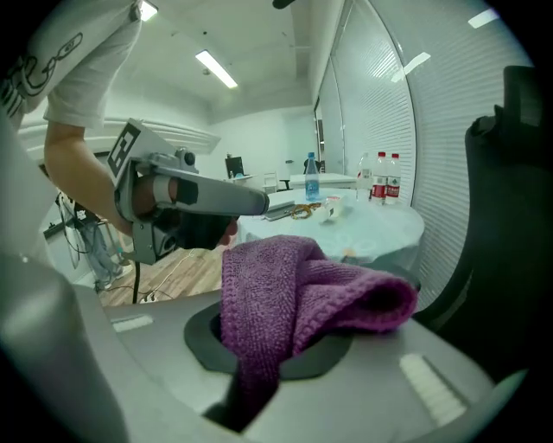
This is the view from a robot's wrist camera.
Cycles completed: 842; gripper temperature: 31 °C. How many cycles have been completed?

A total of 842 cycles have been completed.

How far is pixel (318,125) from me, looking through this camera?

It's 2.86 m away.

What distance separates the round table at (380,227) from the camera?

The round table at (380,227) sits about 0.31 m away.

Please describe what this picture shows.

The picture shows a knitted purple cloth held in the foreground by a gripper, with a person's arm and a handheld device at the left and a table bearing bottles and other items in a bright room behind.

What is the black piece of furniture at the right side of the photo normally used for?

Sitting on.

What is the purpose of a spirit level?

A spirit level is used to check whether a surface is perfectly horizontal or vertical.

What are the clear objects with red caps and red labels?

They are plastic drink bottles.

